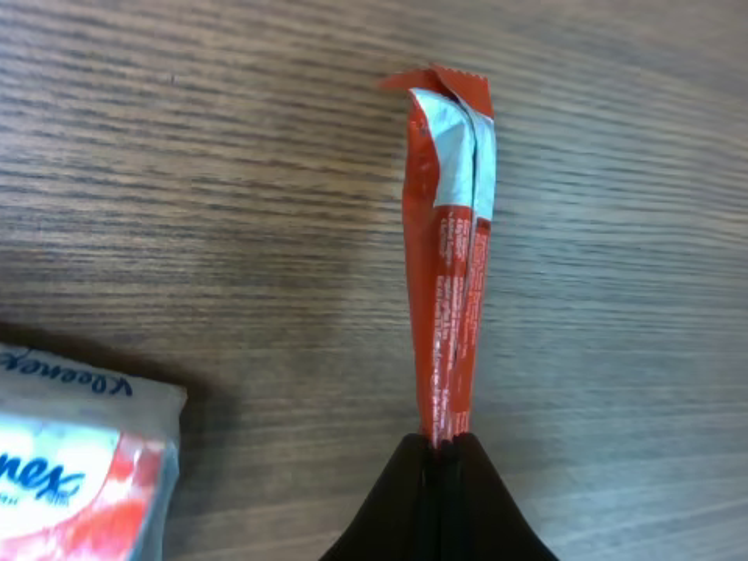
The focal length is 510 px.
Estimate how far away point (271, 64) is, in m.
0.11
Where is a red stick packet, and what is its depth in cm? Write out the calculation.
Pixel: (449, 186)
Endpoints: (435, 65), (470, 395)
Span in the image = sqrt((470 - 435)**2 + (395 - 65)**2) = 332 px
Actual span ~ 6.7 cm
Distance = focal length * actual span / span in the image = 510 * 6.7 / 332 = 10.3 cm
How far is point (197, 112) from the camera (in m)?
0.11
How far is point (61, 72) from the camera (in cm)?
9.8
